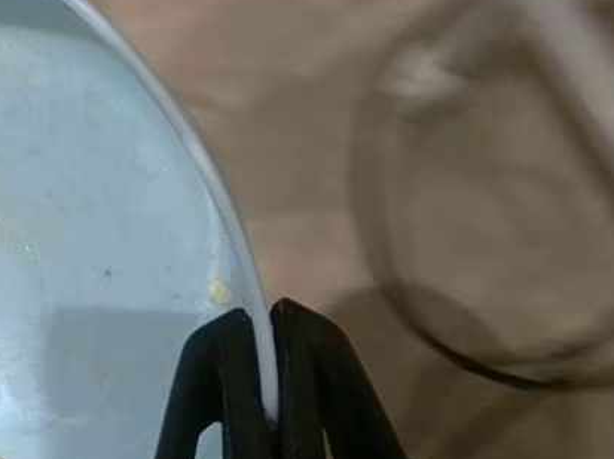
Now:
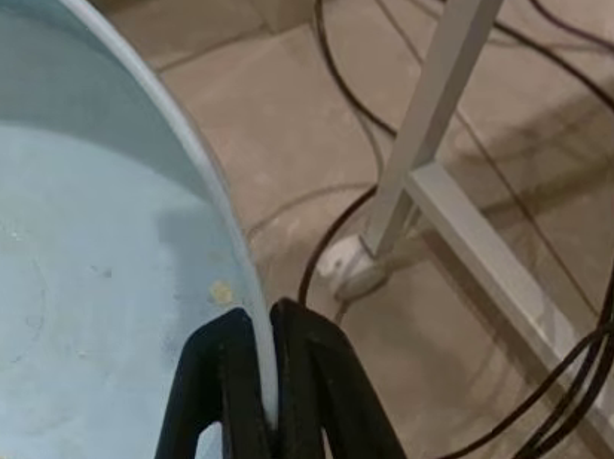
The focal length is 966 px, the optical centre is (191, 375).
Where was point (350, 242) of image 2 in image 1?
[425, 54]
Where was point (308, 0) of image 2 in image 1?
out of view
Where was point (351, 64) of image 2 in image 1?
out of view
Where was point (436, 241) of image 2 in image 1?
[535, 56]
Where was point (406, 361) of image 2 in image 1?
[484, 199]
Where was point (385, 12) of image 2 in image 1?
out of view
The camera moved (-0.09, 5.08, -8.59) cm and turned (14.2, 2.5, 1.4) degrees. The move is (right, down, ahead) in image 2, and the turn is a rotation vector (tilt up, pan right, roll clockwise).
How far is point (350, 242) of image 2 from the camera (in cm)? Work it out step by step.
Same point in image 1: (425, 54)
Lens distortion: small
With the camera's turn undone = (425, 54) rotated by (-14.2, -2.5, -1.4) degrees = (366, 301)
Disparity in y = 301 - 242 = 59 px
Pixels from centre = 301 - 375 = -74 px
Depth = (focal length * move down - pixels from centre * move ahead) / disparity = (966 * 5.08 - (-74) * (-8.59)) / 59 = (4907.28 - 635.66) / 59 = 4271.62 / 59 = 72.4 cm
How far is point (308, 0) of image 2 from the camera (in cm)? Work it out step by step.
Same point in image 1: out of view, so can't triangulate
Estimated depth: about 82.3 cm
